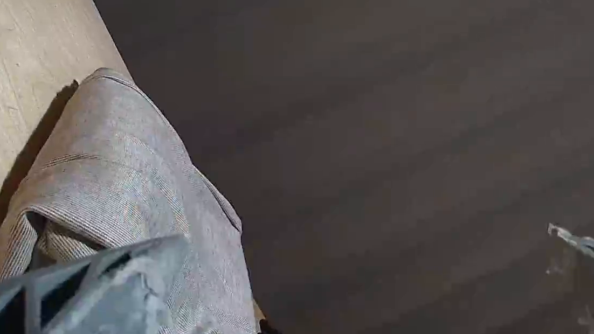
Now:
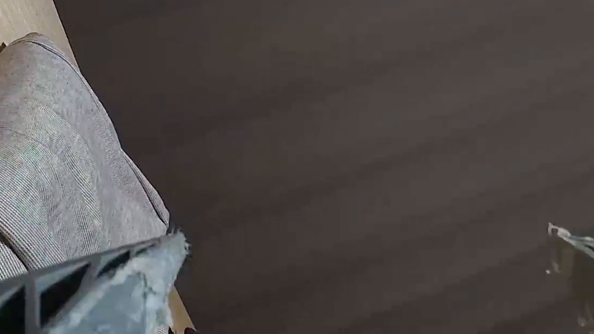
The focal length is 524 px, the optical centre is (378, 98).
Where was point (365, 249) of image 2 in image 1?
[419, 238]
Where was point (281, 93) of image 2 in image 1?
[323, 95]
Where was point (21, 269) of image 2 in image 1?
hidden
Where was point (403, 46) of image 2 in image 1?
[437, 37]
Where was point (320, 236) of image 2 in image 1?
[375, 229]
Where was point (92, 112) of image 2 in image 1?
[166, 135]
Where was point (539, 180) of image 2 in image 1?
[584, 154]
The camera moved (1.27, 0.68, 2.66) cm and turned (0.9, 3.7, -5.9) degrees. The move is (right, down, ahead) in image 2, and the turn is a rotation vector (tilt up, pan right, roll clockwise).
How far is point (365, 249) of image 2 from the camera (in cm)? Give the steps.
In image 1: (419, 238)
Lens distortion: small
Without the rotation = (419, 238) rotated by (-0.9, -3.7, 5.9) degrees = (370, 248)
Parallax in x = 370 − 365 = 5 px, too small to triangulate
Depth by eye ≈ 122.9 cm
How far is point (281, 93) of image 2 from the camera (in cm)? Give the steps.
In image 1: (323, 95)
Lens distortion: small
Without the rotation = (323, 95) rotated by (-0.9, -3.7, 5.9) degrees = (289, 96)
Parallax in x = 289 − 281 = 8 px, too small to triangulate
Depth by eye ≈ 110.0 cm
